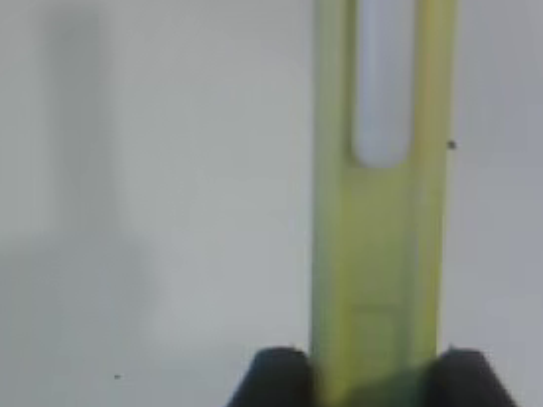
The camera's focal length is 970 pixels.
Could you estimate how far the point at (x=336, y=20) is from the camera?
It's 0.100 m away.

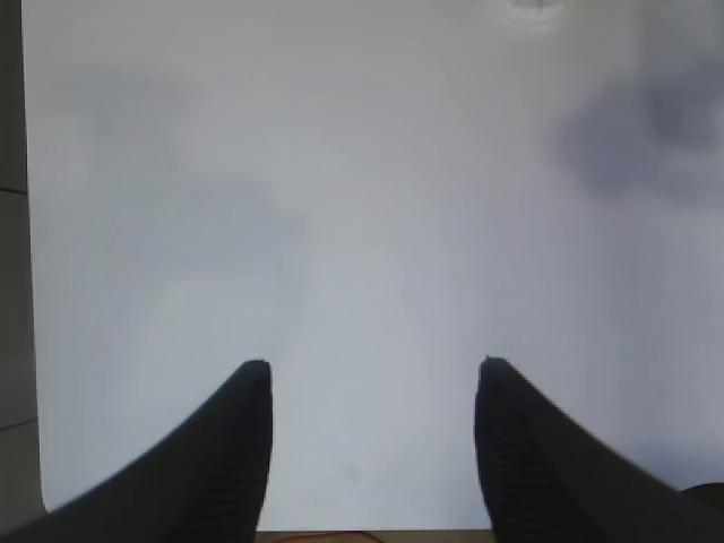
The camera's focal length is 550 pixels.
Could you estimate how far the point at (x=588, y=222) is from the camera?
It's 0.347 m away.

